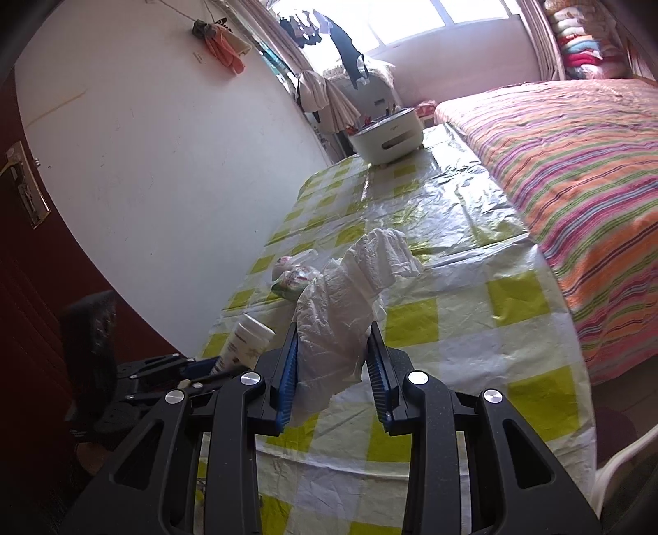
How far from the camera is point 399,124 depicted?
22.45 inches

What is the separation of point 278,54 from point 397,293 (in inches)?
70.03

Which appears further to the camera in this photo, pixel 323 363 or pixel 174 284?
pixel 174 284

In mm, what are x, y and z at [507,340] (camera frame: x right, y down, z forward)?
(148, 60, 168)

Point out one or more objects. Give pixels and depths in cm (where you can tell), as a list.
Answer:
- striped cover [575,164]
- wrapper [294,280]: 32.8 cm
- crumpled white tissue wad [353,296]: 10.4 cm

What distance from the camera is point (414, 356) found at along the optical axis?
8.28 inches

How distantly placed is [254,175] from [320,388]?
39.49 inches

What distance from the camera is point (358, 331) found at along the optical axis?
0.102 metres

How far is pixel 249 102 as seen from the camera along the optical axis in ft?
3.256

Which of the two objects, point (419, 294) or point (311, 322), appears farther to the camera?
point (419, 294)

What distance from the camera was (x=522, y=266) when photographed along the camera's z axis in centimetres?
20.7

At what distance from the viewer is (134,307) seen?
0.474 meters

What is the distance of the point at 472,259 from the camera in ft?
0.835

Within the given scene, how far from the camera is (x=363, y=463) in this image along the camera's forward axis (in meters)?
0.154

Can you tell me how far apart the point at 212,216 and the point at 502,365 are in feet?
2.682

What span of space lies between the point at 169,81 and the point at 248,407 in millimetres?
1086

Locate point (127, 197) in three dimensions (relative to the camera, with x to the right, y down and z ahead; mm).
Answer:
(-538, -190, 491)

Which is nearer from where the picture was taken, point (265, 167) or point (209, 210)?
point (209, 210)
